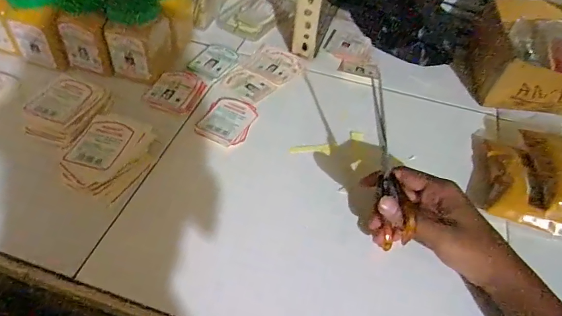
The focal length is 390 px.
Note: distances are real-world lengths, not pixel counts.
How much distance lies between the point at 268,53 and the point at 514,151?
1.212 ft

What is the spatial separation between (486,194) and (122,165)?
413 millimetres

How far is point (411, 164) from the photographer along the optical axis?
48.5 cm

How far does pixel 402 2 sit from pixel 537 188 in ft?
1.261

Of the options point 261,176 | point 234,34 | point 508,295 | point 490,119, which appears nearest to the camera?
point 508,295

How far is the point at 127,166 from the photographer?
44.4 cm

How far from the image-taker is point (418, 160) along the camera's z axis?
0.491 m

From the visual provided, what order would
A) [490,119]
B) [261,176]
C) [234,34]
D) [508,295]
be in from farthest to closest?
[234,34]
[490,119]
[261,176]
[508,295]

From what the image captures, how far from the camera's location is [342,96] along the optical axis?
57.1 centimetres

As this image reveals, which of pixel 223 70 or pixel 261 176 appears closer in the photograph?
pixel 261 176

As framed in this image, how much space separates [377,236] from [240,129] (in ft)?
0.707

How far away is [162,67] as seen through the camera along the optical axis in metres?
0.566

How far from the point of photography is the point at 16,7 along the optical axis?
50.8 cm

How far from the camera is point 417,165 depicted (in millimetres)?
482

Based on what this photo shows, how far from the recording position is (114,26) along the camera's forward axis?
0.520 m

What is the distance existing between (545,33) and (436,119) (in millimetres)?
201

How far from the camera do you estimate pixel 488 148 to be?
0.501 m

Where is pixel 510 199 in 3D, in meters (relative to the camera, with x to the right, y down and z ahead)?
(0.247, 0.044, 0.423)

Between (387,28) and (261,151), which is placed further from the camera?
(387,28)

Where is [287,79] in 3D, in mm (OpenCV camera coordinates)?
(10, -117, 582)

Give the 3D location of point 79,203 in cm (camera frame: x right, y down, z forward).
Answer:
(-21.3, 4.9, 41.6)

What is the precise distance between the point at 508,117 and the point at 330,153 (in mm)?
271
